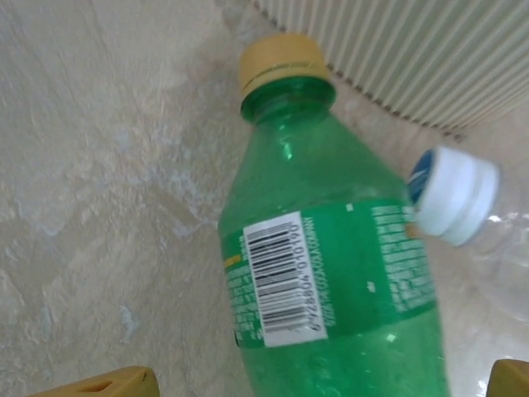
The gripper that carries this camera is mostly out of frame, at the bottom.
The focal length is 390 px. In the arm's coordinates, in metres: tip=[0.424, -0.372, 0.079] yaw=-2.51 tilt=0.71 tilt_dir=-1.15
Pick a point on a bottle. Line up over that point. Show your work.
Bottle: pixel (337, 325)
Where the gripper would land: (319, 379)
Offset right in the image ≈ 0.003 m
Offset up in the image ≈ 0.013 m
Image right, in the arm's axes = (cos(yaw), sin(yaw)) = (cos(-2.51), sin(-2.51)) = (-0.807, -0.590)
Image up, in the arm's axes = (-sin(yaw), cos(yaw)) = (0.590, -0.807)
Move = offset right × image right + offset up × image up = 0.003 × (-0.807, -0.590) + 0.013 × (0.590, -0.807) = (0.005, -0.012) m
Goal = tip + move = (0.424, -0.372) + (0.005, -0.012) = (0.429, -0.384) m
Length of the move = √(0.005² + (-0.012)²) = 0.013 m
Lined up to begin with (within 0.02 m)? 0.013 < 0.02, so yes
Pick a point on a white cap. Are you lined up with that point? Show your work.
White cap: pixel (453, 184)
Where the gripper would land: (319, 379)
Offset right in the image ≈ 0.044 m
Offset up in the image ≈ 0.057 m
Image right, in the arm's axes = (cos(yaw), sin(yaw)) = (cos(-2.51), sin(-2.51)) = (-0.807, -0.590)
Image up, in the arm's axes = (-sin(yaw), cos(yaw)) = (0.590, -0.807)
Move = offset right × image right + offset up × image up = 0.044 × (-0.807, -0.590) + 0.057 × (0.590, -0.807) = (-0.002, -0.072) m
Goal = tip + move = (0.424, -0.372) + (-0.002, -0.072) = (0.422, -0.444) m
Length of the move = √((-0.002)² + (-0.072)²) = 0.072 m
Lined up (within 0.02 m)? 0.072 ≥ 0.02, so no
